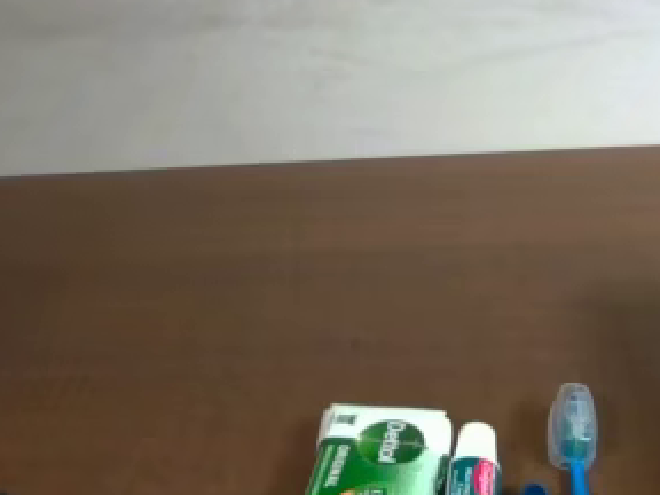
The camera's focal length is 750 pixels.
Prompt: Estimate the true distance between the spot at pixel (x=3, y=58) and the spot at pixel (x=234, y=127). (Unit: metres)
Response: 0.19 metres

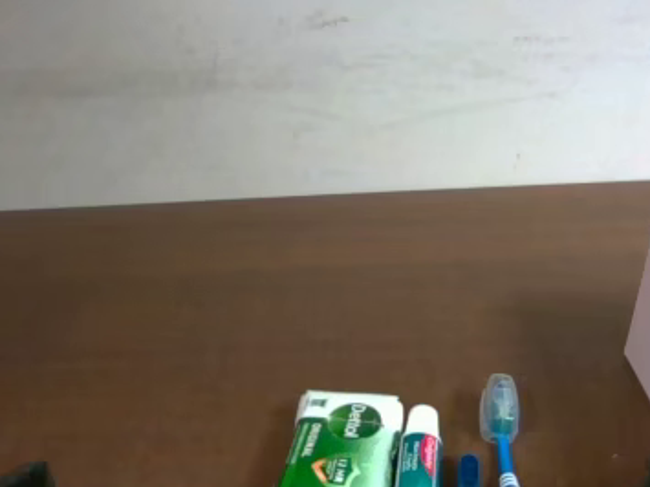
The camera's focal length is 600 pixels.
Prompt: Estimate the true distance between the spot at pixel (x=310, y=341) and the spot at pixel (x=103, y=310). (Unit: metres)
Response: 0.17 metres

